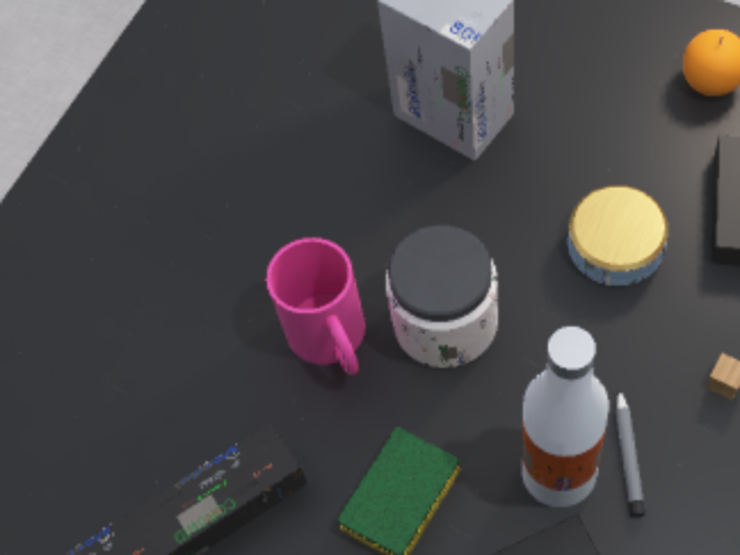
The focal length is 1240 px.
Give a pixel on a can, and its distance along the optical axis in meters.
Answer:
[617, 236], 1.042 meters

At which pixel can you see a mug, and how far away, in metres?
[314,286], 1.064 metres

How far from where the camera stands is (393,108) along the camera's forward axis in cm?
115.6

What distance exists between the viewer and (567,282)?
41.93 inches

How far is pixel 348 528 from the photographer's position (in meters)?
0.959

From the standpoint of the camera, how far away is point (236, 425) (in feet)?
3.387

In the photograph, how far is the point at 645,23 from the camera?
119.2 centimetres

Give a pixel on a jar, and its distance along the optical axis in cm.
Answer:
[441,295], 96.3 cm

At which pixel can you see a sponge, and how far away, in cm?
(398,494), 96.3 cm

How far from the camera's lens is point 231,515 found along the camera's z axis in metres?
0.960
